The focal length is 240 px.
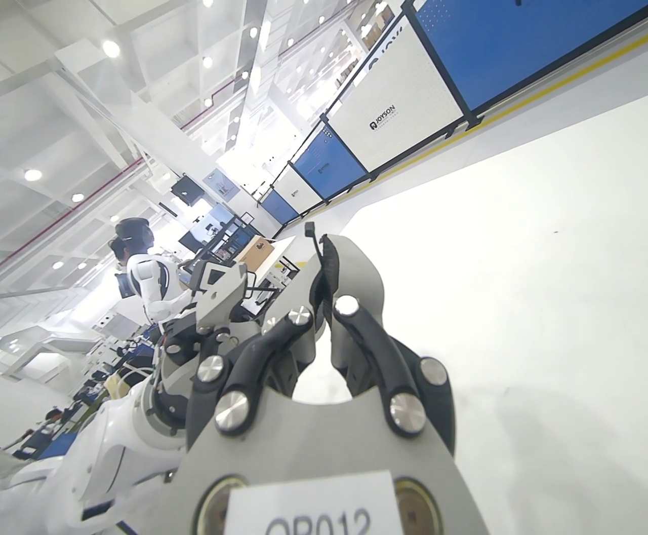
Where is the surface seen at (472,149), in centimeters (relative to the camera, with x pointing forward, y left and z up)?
(182.8, -116.0, 85.8)

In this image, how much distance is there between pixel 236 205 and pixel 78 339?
13.335 feet

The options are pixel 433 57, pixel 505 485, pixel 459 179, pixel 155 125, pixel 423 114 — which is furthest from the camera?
pixel 155 125

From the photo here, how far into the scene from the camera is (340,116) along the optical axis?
2722mm

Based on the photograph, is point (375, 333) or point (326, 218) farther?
point (326, 218)

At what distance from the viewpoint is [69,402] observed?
3378 mm

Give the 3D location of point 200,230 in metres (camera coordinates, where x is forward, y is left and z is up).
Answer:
(4.072, 2.284, 0.474)

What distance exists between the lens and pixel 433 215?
1.455ft

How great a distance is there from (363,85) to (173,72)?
12.060 feet

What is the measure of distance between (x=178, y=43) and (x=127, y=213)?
3.424 metres

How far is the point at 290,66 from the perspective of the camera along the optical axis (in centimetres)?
505.0

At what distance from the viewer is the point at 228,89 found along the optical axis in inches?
196.19

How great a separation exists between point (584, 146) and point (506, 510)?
15.78 inches

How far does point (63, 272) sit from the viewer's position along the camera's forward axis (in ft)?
14.708

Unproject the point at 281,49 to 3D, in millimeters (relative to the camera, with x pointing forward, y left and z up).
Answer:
(4797, 976, 4404)

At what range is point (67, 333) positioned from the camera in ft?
14.362

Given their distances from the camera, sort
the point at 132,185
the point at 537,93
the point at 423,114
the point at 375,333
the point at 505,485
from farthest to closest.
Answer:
the point at 132,185, the point at 423,114, the point at 537,93, the point at 505,485, the point at 375,333

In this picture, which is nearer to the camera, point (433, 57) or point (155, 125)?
point (433, 57)

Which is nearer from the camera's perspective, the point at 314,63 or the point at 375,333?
the point at 375,333

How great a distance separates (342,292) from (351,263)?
0.015 meters

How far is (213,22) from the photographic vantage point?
3752 millimetres

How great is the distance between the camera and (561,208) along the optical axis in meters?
0.261

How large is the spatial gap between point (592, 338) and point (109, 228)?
6780 millimetres
